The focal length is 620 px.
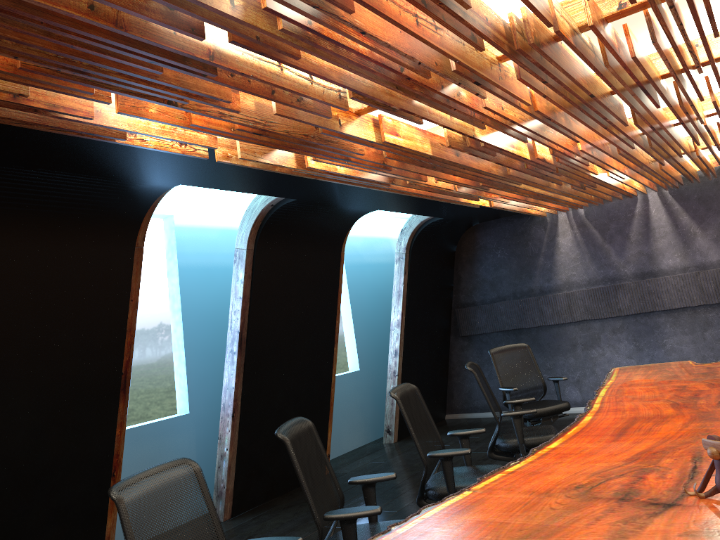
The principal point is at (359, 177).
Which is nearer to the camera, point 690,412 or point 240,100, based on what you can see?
point 240,100

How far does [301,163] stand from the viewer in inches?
185

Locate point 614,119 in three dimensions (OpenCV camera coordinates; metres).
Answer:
(2.01, -0.46, 4.85)

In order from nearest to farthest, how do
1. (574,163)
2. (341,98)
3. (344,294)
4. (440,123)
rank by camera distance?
(341,98), (440,123), (574,163), (344,294)

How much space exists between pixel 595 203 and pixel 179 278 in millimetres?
5925

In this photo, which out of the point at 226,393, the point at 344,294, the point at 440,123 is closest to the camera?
the point at 440,123

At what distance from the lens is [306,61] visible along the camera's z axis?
2.97 meters

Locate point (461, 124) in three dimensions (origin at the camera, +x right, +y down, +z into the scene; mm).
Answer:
(727, -382, 4412)

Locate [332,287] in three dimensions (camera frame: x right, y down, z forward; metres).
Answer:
(-0.34, 1.36, 7.65)

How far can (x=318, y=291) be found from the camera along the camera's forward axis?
7424 millimetres

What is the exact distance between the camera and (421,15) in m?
2.85

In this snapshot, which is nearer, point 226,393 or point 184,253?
point 226,393

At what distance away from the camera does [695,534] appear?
2157mm

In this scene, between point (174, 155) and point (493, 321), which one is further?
point (493, 321)

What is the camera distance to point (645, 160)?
6.60 m

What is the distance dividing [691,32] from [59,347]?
5.56m

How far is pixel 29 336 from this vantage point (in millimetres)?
4587

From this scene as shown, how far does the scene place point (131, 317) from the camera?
210 inches

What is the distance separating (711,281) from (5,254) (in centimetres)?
830

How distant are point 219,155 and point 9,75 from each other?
66.9 inches

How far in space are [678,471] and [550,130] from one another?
2785mm

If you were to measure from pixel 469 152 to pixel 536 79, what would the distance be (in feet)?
4.25

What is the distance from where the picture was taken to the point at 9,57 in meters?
2.43
